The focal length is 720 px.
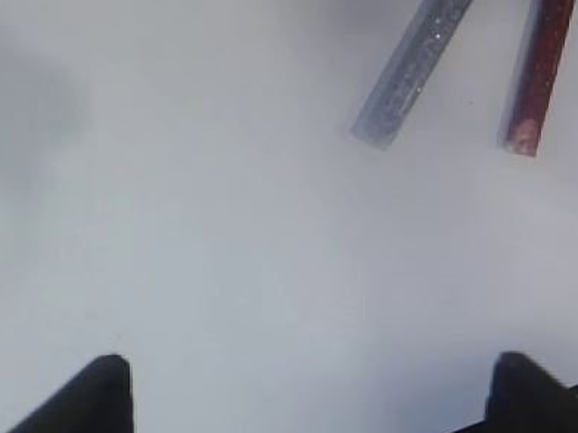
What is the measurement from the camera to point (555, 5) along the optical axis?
1.097ft

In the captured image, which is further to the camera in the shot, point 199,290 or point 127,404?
point 199,290

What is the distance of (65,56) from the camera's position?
0.29 m

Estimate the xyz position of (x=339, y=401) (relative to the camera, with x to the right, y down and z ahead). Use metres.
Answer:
(0.023, 0.085, 0.334)

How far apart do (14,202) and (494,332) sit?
0.23 metres

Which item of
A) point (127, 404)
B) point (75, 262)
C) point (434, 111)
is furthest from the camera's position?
point (434, 111)

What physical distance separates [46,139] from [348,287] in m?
0.14

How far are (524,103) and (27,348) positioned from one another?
0.798ft

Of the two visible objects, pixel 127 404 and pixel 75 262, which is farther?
pixel 75 262

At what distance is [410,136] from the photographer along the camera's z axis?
331 millimetres

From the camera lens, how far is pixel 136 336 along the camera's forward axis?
12.20 inches

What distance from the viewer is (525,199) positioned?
0.35m

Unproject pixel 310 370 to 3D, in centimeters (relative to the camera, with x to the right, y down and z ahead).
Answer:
(1.0, 7.0, 32.9)

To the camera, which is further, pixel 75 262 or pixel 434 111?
pixel 434 111

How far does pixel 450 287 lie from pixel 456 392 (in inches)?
2.00

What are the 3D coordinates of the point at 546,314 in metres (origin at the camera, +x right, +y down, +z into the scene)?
(0.126, 0.048, 0.355)

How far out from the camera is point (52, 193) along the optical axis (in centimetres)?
29.7

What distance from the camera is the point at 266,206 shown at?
31.8 centimetres

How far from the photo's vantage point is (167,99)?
0.30 meters

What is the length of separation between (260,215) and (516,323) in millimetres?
138

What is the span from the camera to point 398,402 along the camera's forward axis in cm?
34.0

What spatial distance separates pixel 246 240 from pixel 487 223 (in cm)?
11.6

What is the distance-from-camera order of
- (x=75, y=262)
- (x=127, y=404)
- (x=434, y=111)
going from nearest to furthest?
(x=127, y=404)
(x=75, y=262)
(x=434, y=111)
